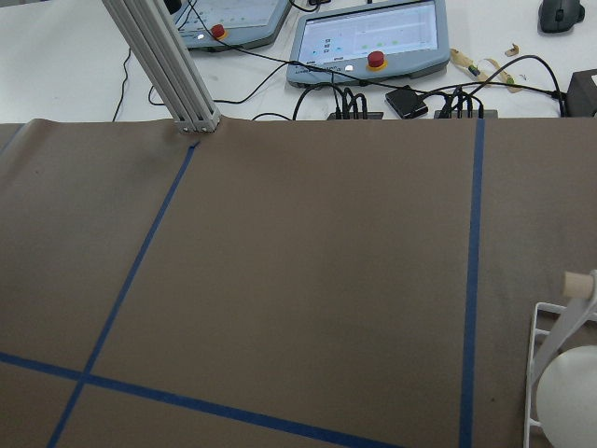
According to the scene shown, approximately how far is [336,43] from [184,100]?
374mm

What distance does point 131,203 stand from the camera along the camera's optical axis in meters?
0.61

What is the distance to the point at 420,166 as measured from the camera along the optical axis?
527mm

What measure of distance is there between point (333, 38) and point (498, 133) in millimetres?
451

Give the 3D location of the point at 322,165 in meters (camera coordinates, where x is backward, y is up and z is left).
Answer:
(-0.567, 0.075, -0.030)

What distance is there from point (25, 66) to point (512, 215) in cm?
128.6

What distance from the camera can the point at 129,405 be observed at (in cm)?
44.4

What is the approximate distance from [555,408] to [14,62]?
146.5 centimetres

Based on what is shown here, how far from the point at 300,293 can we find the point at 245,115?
473 mm

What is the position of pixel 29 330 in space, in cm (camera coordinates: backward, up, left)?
(-53.0, -13.3, 33.3)

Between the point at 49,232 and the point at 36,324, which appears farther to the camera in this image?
the point at 49,232

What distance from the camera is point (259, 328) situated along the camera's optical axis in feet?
1.50

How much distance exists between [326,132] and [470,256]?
26.3 cm

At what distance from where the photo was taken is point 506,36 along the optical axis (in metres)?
0.77

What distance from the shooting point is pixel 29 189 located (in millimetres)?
690

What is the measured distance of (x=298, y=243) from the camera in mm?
507

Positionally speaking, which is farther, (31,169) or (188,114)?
(31,169)

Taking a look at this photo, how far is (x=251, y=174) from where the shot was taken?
59.0 cm

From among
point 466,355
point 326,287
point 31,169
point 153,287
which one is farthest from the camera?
point 31,169

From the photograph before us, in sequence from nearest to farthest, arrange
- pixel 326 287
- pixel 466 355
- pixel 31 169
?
pixel 466 355 < pixel 326 287 < pixel 31 169

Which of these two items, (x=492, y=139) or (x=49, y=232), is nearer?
(x=492, y=139)

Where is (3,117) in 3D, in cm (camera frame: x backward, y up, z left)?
(-105.2, 25.8, 72.6)

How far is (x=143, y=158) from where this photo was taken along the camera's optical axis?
2.182ft
